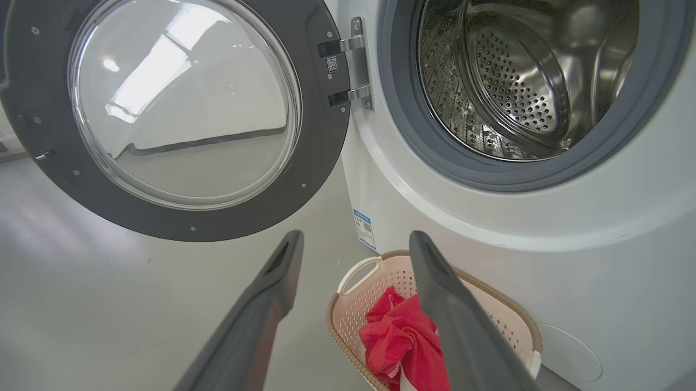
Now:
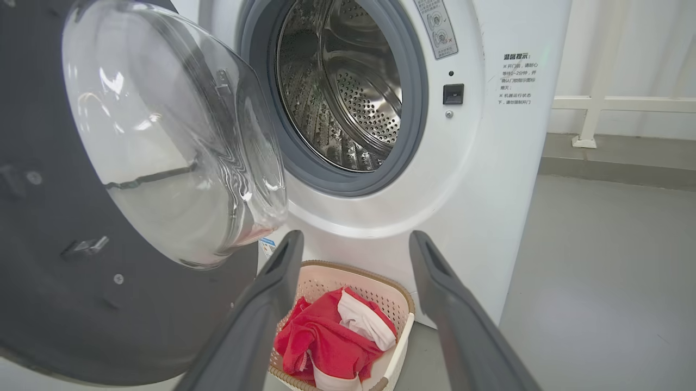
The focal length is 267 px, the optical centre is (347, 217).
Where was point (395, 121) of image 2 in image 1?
[544, 100]
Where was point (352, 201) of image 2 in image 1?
[483, 195]
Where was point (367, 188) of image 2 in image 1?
[517, 185]
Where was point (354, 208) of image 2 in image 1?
[487, 206]
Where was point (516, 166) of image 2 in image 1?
out of view
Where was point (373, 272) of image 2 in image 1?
[487, 285]
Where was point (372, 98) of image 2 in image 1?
[520, 66]
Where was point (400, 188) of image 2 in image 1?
[572, 194]
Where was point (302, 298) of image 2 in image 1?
[391, 290]
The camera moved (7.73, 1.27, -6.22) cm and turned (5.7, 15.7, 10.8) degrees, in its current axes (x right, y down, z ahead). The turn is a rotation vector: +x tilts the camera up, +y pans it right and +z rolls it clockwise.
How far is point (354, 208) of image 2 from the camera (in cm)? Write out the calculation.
In image 1: (487, 206)
Lens distortion: small
Corrected for the turn = (487, 206) rotated by (-5.7, -15.7, -10.8) degrees = (402, 215)
Disparity in x = 402 - 354 = 48 px
Pixels from centre = 402 - 347 = 55 px
Depth = (focal length · move right - pixels from centre · move ahead) / disparity = (267 · 7.73 - 55 · (-6.22)) / 48 = (2063.91 - (-342.1)) / 48 = 2406.01 / 48 = 50.1 cm
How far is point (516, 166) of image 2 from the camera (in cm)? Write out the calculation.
In image 1: out of view, so can't triangulate
Estimated depth ≈ 29.8 cm
